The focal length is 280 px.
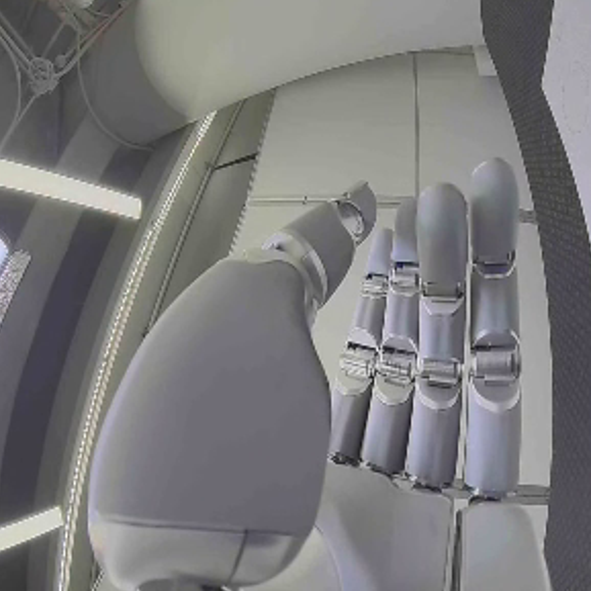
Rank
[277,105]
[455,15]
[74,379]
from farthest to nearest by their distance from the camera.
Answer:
[277,105]
[74,379]
[455,15]

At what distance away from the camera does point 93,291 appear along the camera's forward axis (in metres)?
1.494

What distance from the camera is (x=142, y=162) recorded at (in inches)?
73.53

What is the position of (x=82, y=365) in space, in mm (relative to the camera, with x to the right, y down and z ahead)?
(-1218, 308, 1308)

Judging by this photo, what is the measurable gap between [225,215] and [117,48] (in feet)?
3.633

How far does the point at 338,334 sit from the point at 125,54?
1.713m

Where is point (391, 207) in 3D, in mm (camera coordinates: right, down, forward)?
(412, -307, 1132)

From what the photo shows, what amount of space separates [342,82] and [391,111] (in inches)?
16.31

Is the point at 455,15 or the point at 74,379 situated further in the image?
the point at 74,379

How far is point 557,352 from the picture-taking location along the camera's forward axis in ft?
0.858

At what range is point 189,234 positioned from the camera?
1.900m

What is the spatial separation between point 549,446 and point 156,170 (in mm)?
2455

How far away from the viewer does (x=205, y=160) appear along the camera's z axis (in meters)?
2.067

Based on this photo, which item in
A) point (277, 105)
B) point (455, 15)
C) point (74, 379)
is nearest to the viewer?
point (455, 15)

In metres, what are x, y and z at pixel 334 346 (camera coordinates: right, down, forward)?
(0.145, 0.154, 1.028)

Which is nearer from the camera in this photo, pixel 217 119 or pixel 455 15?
pixel 455 15

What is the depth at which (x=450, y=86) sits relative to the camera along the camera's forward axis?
123.0cm

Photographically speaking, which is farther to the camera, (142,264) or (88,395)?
(142,264)

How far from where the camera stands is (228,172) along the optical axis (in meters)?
1.951

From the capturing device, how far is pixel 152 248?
5.463ft

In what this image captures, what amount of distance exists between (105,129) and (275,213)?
1366 mm

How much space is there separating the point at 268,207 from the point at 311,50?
0.733 metres

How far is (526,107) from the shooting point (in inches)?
12.38
